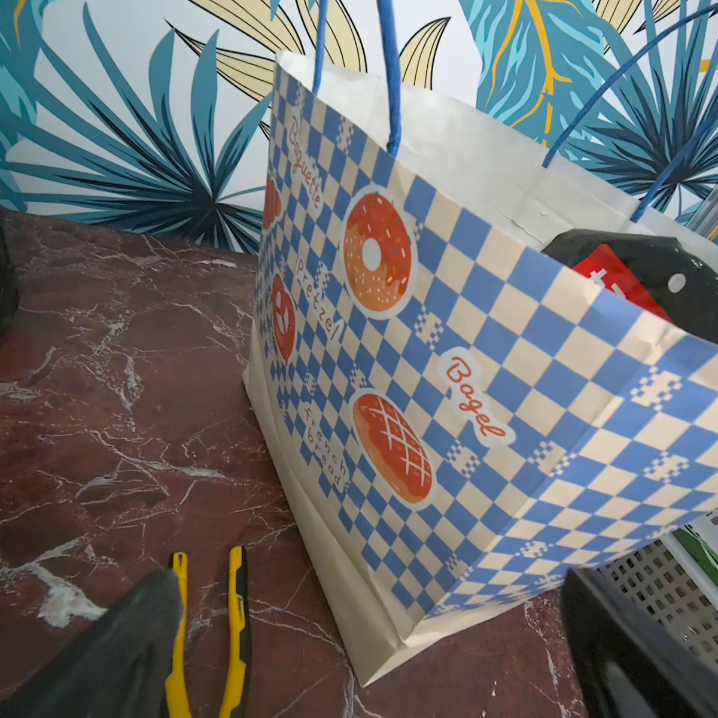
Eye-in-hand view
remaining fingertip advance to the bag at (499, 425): 5.4 cm
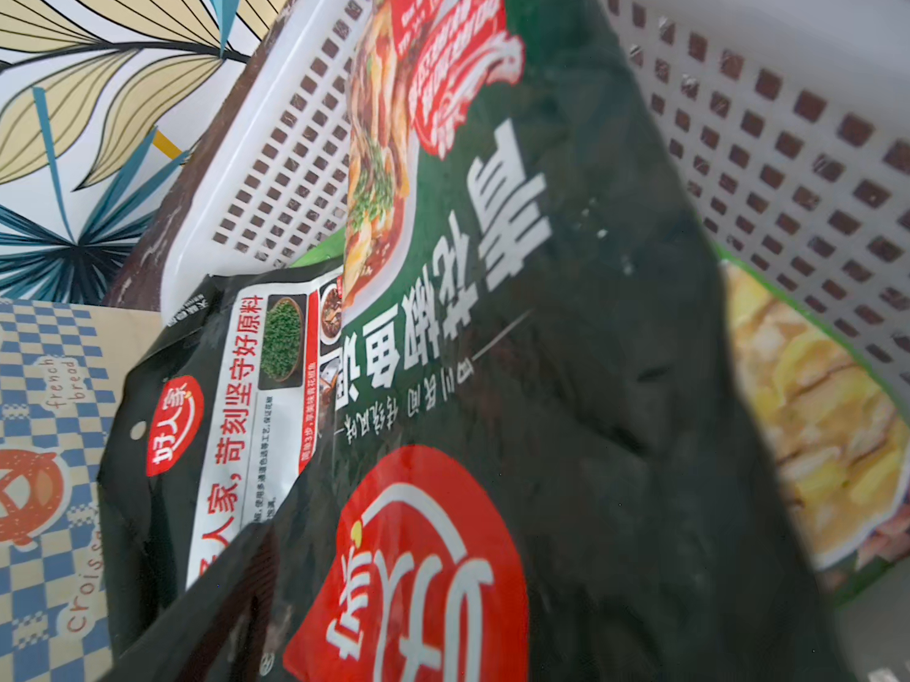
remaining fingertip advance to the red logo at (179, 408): 10.5 cm
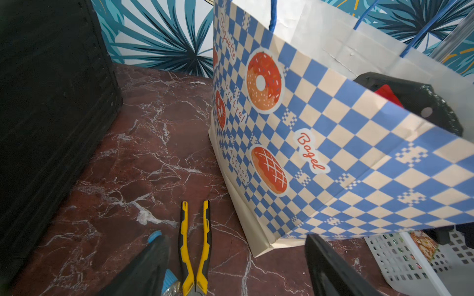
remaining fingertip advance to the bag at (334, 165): 4.0 cm
